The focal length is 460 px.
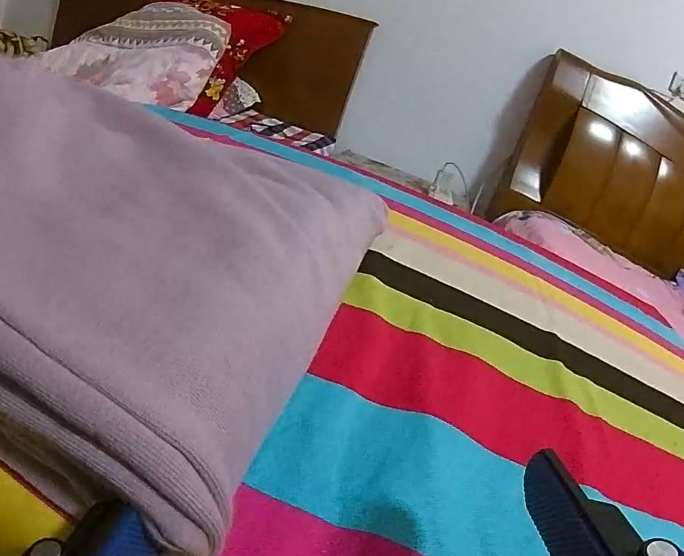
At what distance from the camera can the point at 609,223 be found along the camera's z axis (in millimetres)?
1330

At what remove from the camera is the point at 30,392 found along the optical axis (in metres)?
0.080

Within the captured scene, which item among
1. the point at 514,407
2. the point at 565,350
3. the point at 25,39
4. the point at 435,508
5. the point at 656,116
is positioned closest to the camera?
the point at 435,508

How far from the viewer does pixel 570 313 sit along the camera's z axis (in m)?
0.346

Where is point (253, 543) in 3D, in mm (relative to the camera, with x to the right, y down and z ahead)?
(-23, 66, 100)

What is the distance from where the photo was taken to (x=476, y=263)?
0.359 meters

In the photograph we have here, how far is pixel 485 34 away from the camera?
54.16 inches

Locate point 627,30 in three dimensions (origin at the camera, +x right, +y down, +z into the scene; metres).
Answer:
(0.998, -0.934, 1.235)

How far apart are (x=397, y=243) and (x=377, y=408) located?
0.625ft

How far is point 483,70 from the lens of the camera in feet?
4.669

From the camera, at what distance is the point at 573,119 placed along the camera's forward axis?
1.298 metres

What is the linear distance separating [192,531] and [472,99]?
161.8cm

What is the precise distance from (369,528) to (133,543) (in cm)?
6.8

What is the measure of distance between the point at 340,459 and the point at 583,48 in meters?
1.689

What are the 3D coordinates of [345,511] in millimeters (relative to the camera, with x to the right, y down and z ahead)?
(1, 66, 119)

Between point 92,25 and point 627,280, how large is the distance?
7.261 feet

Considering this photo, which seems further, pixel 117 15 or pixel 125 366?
pixel 117 15

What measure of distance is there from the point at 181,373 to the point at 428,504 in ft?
0.286

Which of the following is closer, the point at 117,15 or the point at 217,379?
the point at 217,379

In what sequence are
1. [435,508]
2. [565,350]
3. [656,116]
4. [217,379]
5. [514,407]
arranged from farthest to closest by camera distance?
[656,116] → [565,350] → [514,407] → [435,508] → [217,379]

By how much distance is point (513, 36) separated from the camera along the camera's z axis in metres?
1.357

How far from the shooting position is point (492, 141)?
150.6 centimetres
